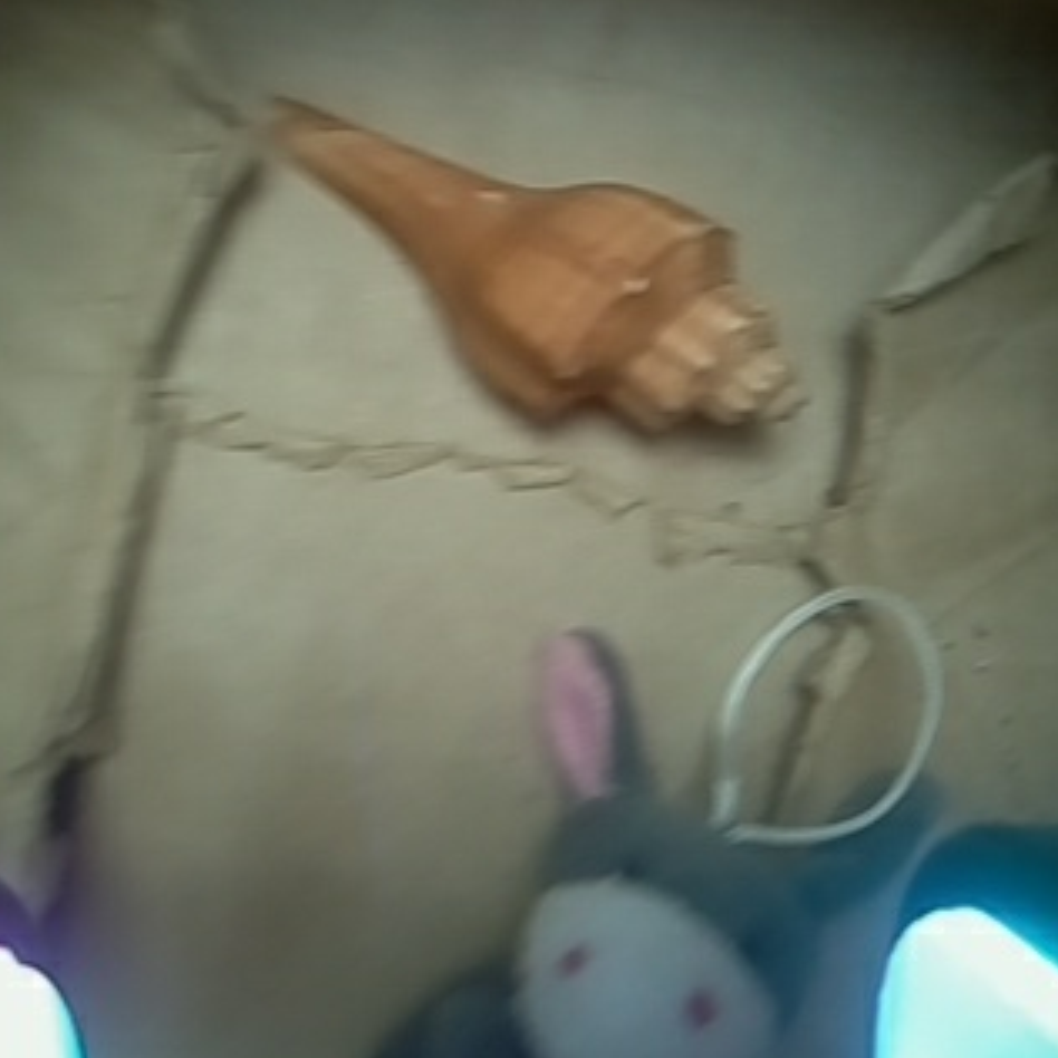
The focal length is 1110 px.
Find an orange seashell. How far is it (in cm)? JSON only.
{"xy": [580, 296], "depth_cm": 14.1}
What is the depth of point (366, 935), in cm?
15.5
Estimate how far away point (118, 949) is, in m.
0.15
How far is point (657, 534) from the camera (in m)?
0.16
